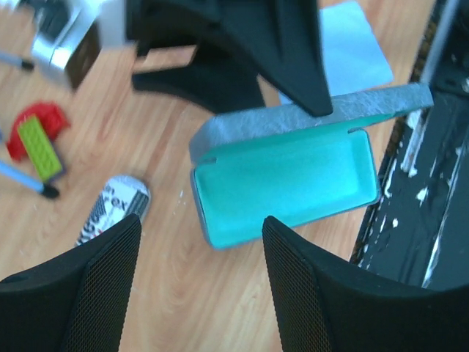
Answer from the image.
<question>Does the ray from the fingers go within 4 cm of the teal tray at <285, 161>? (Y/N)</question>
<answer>N</answer>
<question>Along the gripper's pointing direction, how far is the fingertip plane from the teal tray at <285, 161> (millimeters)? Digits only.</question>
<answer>100</answer>
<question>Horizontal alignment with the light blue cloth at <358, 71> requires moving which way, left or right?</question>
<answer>right</answer>
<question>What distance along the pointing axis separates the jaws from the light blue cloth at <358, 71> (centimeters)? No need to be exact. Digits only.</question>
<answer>28</answer>
